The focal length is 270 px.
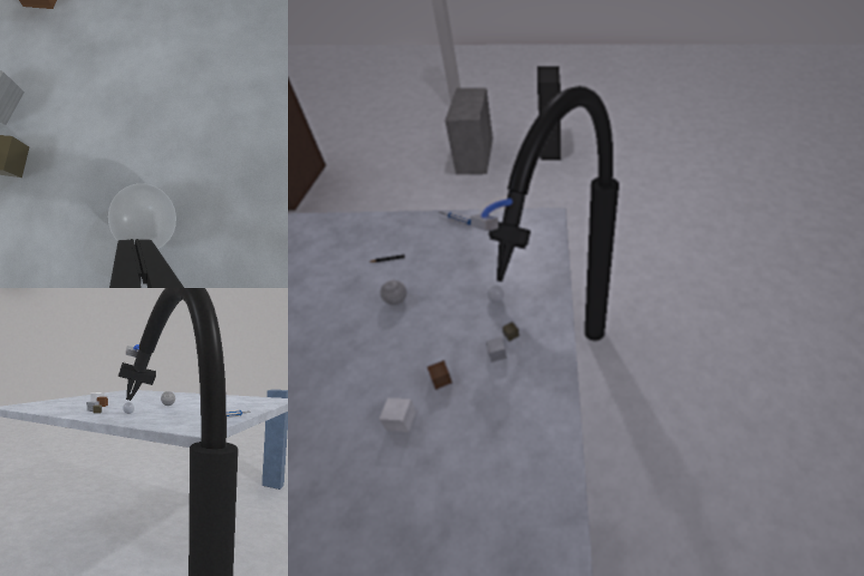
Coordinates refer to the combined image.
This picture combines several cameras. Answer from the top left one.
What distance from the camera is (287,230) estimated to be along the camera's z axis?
6.87 inches

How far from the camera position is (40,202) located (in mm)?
193

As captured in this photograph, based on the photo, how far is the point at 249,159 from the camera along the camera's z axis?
0.190 m

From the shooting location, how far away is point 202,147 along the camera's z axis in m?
0.195

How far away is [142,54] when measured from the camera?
224 millimetres

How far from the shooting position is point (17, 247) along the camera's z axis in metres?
0.184

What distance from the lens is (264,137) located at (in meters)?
0.193

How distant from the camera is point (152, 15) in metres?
0.235
